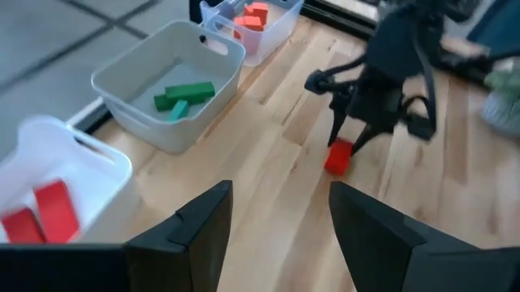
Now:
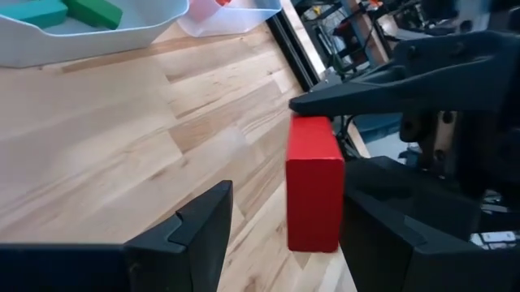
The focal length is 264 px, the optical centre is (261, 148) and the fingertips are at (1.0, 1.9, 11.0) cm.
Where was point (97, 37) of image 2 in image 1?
[210, 106]
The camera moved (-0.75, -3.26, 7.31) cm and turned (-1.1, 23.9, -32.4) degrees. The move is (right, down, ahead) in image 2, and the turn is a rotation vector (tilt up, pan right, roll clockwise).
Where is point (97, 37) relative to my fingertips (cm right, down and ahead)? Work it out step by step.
Same point in image 1: (210, 106)
Lens distortion: small, but the shift is too small to rely on once the turn is undone
Depth by eye: about 25.3 cm
Right of the camera: about -16.0 cm
Down from the camera: about -10.8 cm
From the fingertips = (right, down, depth) - fingertips = (-16.0, -10.8, 25.3) - (1.0, 1.9, 11.0) = (-17.0, -12.7, 14.3) cm
Would the fingertips close on that exact spot? no
